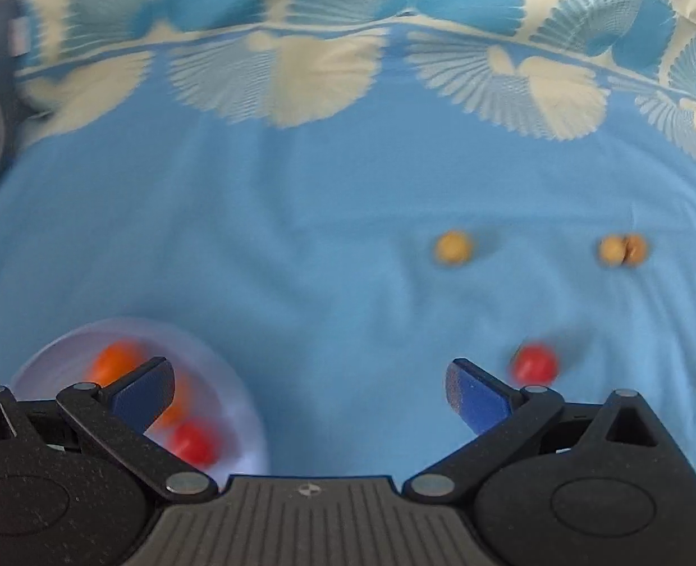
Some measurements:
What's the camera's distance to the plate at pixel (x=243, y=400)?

23.6 cm

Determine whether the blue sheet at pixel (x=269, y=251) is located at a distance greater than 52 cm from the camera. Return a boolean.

false

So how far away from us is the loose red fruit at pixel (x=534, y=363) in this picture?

25.5 cm

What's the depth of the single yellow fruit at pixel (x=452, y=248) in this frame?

29.7 cm

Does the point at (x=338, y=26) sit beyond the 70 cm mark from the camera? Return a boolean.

false

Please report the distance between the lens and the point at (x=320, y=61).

40.0 cm

